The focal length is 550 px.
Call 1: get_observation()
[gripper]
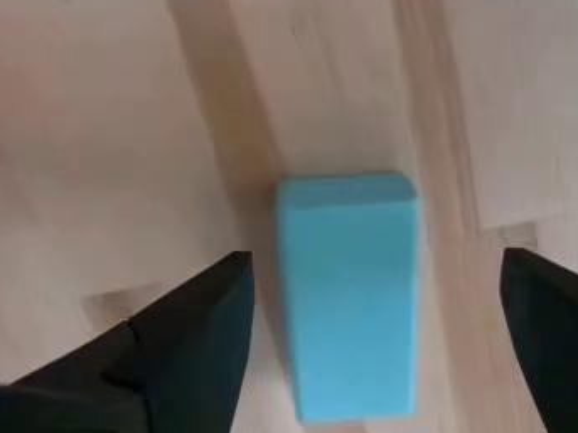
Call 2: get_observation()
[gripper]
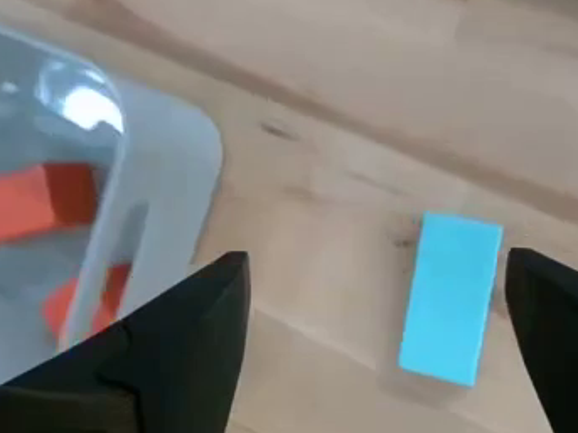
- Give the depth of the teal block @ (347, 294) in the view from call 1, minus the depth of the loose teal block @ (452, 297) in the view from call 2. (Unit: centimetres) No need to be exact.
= -8
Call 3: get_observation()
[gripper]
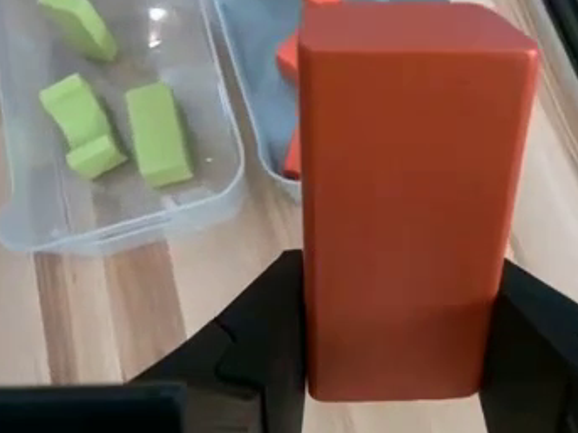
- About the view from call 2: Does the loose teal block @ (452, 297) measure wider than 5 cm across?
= no
